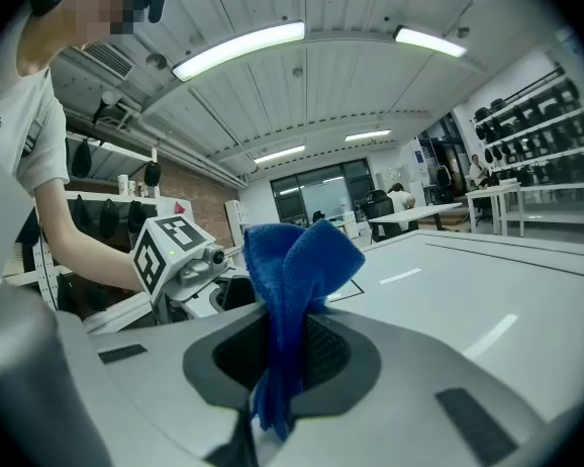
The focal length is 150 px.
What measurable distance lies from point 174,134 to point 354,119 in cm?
351.6

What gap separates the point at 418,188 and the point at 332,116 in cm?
353.8

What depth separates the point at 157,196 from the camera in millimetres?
1094

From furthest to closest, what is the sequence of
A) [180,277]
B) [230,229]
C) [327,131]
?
[230,229], [327,131], [180,277]

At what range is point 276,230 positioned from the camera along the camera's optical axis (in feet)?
0.344

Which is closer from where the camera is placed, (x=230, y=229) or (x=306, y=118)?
(x=306, y=118)

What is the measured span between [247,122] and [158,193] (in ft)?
6.824

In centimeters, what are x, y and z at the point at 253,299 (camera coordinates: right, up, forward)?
(-5.5, -9.4, 20.3)

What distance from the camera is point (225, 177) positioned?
3.503m

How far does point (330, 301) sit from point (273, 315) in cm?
18.9

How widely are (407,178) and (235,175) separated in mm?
5324

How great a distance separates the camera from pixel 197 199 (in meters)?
2.692

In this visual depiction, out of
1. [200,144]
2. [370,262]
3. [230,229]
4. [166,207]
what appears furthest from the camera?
[230,229]

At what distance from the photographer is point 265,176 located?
4373 mm

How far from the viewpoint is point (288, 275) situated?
0.096 meters

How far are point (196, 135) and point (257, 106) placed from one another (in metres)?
1.216

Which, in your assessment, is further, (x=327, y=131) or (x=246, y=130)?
(x=327, y=131)

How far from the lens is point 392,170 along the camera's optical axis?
12.990ft

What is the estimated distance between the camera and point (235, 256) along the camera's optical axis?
2601 mm

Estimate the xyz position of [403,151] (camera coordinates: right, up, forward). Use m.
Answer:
(3.617, 2.622, 3.896)

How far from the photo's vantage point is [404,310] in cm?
16.7

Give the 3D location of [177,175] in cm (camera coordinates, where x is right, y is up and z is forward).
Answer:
(-204.4, 103.0, 221.0)

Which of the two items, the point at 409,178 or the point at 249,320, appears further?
the point at 409,178
